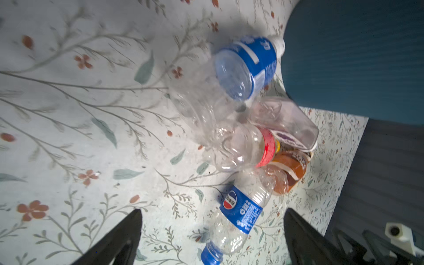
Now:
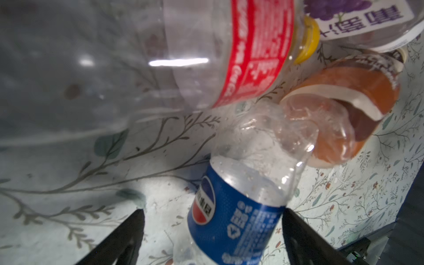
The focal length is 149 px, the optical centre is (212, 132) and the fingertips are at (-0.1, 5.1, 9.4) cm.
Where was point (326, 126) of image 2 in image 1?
[280, 178]
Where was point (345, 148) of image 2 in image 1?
[285, 188]
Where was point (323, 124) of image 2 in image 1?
[279, 177]
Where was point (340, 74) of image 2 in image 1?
[286, 160]
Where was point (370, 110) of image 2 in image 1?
[294, 176]
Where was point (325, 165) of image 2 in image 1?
[277, 194]
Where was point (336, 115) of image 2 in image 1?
[283, 175]
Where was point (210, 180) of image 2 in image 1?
[235, 192]
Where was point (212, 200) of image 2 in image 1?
[235, 199]
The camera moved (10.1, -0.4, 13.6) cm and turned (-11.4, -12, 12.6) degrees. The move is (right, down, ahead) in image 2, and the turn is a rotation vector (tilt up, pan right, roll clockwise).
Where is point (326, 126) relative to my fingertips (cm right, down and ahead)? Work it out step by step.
Same point in image 1: (280, 178)
Lens distortion: small
Without the rotation = (280, 178) rotated by (11.4, 12, -12.6) degrees = (325, 130)
Disparity in y = 130 - 126 = 4 px, too small to triangulate
Estimated depth ≈ 9.0 cm
Right of the camera = (x - centre x) * depth / focal length = (326 - 212) * 9.0 / 149 = 6.9 cm
Down from the camera = (y - centre y) * depth / focal length = (126 - 132) * 9.0 / 149 = -0.4 cm
From the fingertips = (right, down, depth) - fingertips = (6.9, -0.4, 9.0) - (-0.1, 5.1, 9.4) = (7.0, -5.5, -0.4) cm
If I closed now, would that point be between the fingertips? no
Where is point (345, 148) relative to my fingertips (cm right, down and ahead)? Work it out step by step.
Same point in image 1: (285, 188)
Lens distortion: small, but non-square pixels can throw off triangulation
Estimated depth ≈ 8.8 cm
Right of the camera = (x - centre x) * depth / focal length = (345 - 212) * 8.8 / 149 = 7.9 cm
Down from the camera = (y - centre y) * depth / focal length = (148 - 132) * 8.8 / 149 = 0.9 cm
From the fingertips = (right, down, depth) - fingertips = (7.9, 0.9, 8.8) - (-0.1, 5.1, 9.4) = (8.0, -4.2, -0.6) cm
If I closed now, would that point be between the fingertips? no
